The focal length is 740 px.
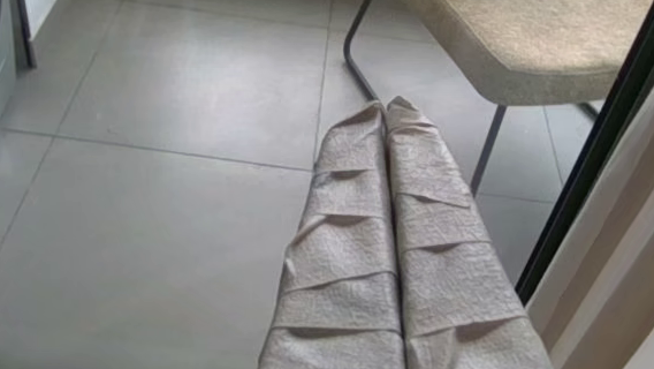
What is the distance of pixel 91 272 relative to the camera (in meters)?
1.408

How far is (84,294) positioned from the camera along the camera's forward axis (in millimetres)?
1375

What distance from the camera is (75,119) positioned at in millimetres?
1670

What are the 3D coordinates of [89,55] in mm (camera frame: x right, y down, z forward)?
(-581, -311, 1807)

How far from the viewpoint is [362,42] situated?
1978 mm

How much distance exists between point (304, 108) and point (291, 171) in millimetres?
207

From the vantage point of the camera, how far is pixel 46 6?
1794 mm

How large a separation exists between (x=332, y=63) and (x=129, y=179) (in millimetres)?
626

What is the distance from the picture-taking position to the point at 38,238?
4.745 feet

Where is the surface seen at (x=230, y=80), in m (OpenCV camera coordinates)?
(-0.235, -0.252, 1.821)

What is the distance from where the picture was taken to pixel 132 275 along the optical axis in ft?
4.645

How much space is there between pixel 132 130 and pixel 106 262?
0.359m

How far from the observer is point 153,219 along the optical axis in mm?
1511

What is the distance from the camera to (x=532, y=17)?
1479 mm

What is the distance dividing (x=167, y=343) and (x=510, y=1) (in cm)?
95.1

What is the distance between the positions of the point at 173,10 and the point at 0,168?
0.660 metres

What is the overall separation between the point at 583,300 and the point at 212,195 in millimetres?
1096

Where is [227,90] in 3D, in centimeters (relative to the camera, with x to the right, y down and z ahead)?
(-24.0, -22.3, 179.5)
